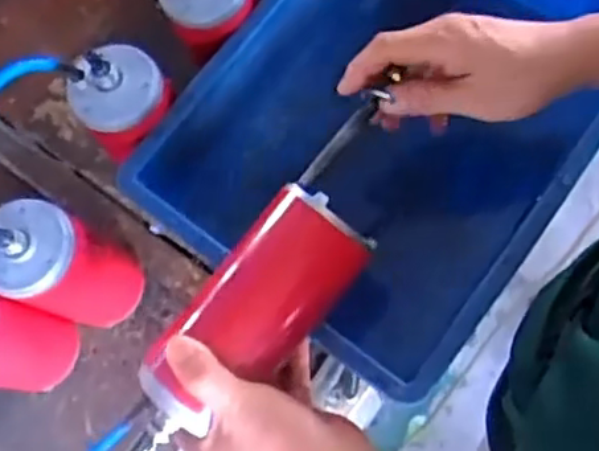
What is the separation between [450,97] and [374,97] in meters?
0.05

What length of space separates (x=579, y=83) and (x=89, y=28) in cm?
57.6

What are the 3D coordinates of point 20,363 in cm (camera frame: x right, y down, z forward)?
(-24.3, 11.9, 72.4)

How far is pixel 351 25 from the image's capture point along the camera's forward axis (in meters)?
0.75

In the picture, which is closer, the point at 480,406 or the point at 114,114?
the point at 114,114

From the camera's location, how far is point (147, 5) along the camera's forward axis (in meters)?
0.90

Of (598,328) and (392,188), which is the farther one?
(392,188)

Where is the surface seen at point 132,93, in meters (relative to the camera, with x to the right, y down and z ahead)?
(-0.129, -0.103, 0.626)

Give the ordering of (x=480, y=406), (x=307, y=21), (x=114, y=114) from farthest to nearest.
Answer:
(x=480, y=406) → (x=307, y=21) → (x=114, y=114)

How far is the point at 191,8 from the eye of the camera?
64.9cm

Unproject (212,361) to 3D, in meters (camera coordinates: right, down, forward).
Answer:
(-0.054, 0.085, 0.512)

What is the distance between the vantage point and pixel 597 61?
0.52m

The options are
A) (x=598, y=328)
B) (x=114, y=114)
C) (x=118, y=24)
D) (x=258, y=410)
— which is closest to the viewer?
(x=598, y=328)

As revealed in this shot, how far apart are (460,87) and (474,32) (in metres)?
0.04

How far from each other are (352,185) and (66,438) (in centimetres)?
34.7

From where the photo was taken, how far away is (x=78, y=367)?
757mm

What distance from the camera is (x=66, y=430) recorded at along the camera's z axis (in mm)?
745

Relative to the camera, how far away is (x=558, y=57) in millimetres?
522

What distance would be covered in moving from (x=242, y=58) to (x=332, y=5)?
10.5 cm

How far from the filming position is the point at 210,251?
63.8cm

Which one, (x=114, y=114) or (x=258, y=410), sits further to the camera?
(x=114, y=114)

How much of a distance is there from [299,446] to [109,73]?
31.9 centimetres

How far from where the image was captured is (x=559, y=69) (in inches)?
20.68
